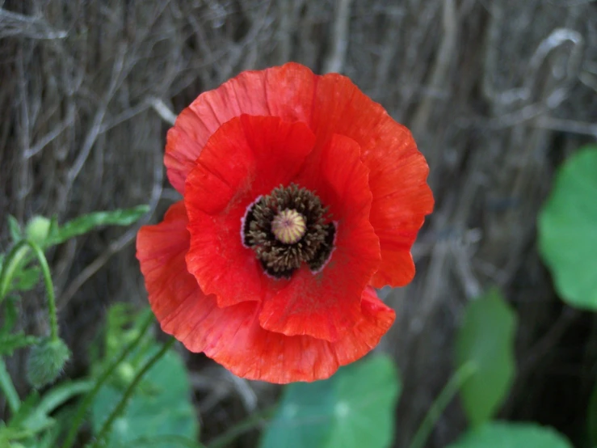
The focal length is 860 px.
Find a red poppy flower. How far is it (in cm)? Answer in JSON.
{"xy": [284, 223], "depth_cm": 21.1}
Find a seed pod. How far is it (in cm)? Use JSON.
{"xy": [46, 361], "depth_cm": 20.9}
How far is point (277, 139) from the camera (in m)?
0.198
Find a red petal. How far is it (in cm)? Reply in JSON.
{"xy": [325, 119], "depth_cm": 19.9}
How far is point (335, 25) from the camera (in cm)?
30.2
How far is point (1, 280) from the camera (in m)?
0.203
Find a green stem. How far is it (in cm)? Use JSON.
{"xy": [47, 288], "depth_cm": 19.6}
